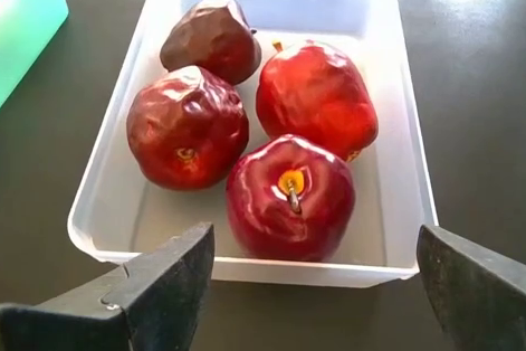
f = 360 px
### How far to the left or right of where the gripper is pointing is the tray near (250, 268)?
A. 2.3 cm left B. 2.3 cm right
A. 2.3 cm left

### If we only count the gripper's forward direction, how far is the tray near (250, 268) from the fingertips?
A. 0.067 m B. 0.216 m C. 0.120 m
A. 0.067 m

